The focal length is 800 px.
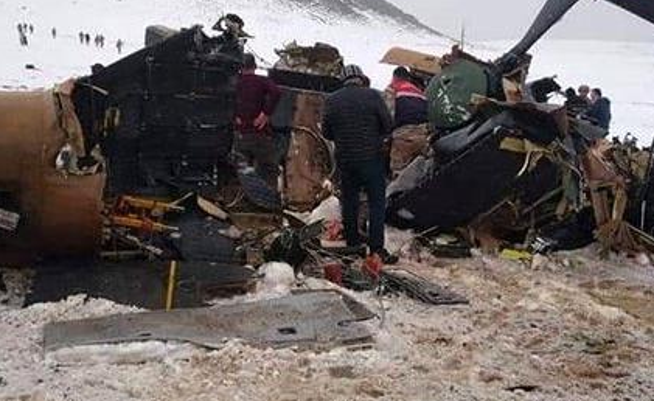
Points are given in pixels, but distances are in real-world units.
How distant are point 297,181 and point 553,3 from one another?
3262 millimetres

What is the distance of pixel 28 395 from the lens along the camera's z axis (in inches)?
146

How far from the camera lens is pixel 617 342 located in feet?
15.8

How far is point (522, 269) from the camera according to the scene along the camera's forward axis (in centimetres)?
659

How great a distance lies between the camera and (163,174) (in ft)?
22.1

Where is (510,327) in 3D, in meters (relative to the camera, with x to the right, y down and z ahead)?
(1.15, 0.79, 5.00)

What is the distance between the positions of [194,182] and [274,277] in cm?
166

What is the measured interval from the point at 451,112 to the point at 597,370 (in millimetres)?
4191

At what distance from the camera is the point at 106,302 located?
495 centimetres

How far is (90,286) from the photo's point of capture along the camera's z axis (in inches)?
202

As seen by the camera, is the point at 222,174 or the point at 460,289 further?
the point at 222,174

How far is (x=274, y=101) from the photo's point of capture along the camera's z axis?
28.1ft

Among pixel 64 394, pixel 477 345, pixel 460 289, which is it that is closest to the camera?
pixel 64 394

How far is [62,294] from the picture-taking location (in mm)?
4998

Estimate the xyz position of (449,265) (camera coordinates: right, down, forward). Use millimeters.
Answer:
(1011, 530, 6578)

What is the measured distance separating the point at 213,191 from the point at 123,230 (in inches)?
52.0

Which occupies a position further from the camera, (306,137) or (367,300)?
(306,137)

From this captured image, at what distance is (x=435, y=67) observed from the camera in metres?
10.5

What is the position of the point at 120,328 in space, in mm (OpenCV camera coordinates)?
(-1150, 713, 4484)

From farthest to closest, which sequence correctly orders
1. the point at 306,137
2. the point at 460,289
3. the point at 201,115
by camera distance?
the point at 306,137
the point at 201,115
the point at 460,289

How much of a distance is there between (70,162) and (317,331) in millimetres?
2019

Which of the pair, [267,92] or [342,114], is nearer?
[342,114]

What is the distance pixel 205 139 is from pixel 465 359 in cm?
338
